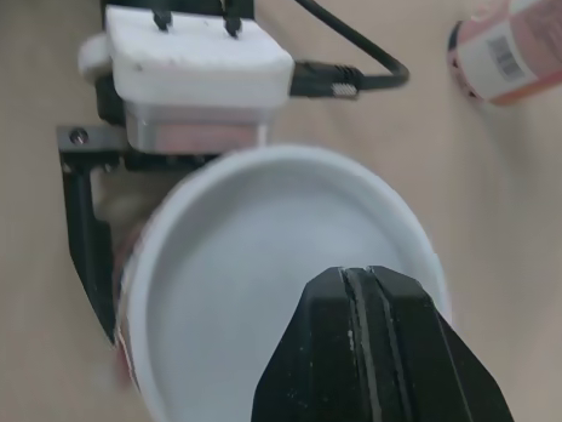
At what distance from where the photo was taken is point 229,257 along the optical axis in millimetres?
105

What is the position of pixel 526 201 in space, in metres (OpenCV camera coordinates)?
(0.175, -0.007, 0.325)

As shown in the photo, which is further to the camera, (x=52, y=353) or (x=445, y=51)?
(x=445, y=51)

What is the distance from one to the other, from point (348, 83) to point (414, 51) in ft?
0.55

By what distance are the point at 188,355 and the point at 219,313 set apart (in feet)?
0.04

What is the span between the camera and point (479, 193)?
1.012 ft

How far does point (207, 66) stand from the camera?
0.403 feet

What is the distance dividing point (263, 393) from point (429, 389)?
0.071 feet

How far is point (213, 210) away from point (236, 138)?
4.3 centimetres

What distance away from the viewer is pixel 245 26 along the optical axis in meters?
0.15

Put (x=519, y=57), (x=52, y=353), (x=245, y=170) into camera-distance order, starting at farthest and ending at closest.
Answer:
(x=519, y=57)
(x=52, y=353)
(x=245, y=170)

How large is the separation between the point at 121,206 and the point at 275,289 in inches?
5.30

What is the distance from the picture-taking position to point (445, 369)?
6.0 cm

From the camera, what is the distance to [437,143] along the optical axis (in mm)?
298

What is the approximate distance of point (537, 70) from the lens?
0.27 metres

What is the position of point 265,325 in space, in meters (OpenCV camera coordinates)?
(-0.003, 0.025, 0.104)

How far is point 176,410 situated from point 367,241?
0.181 feet

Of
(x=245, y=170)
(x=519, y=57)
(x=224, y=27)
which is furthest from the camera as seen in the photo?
(x=519, y=57)

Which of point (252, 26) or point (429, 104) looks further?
point (429, 104)

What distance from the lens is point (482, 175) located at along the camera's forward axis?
311 millimetres

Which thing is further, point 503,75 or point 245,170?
point 503,75

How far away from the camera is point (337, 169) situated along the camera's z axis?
0.354 feet

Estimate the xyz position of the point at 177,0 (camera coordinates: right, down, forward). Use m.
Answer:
(-0.038, -0.077, 0.181)
